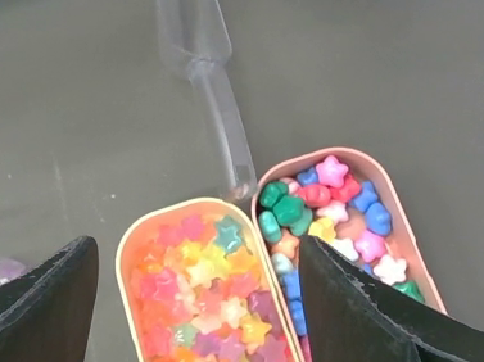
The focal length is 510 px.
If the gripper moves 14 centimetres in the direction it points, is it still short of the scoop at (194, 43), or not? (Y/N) Y
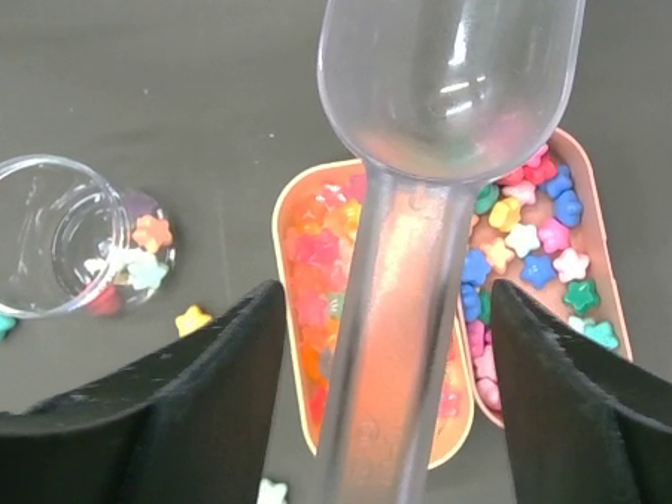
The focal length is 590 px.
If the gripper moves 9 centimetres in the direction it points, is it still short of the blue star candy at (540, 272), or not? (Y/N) Y
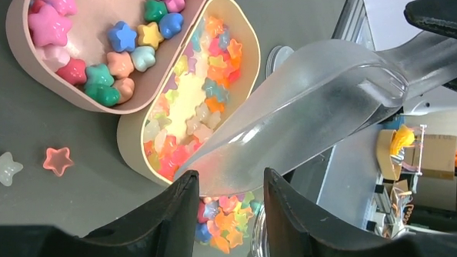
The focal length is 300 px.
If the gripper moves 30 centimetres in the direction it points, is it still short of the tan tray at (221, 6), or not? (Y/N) N
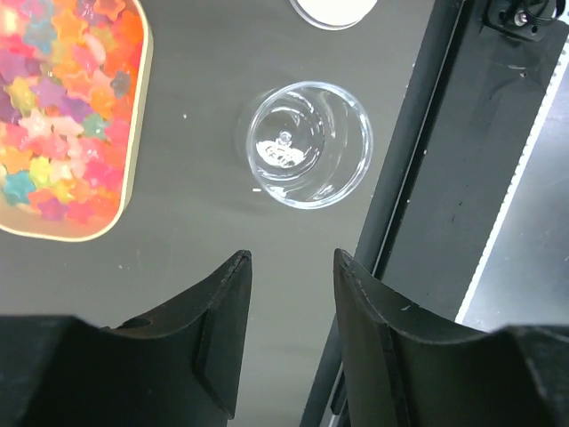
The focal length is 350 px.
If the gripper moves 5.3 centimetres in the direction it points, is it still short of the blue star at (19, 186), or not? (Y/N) Y
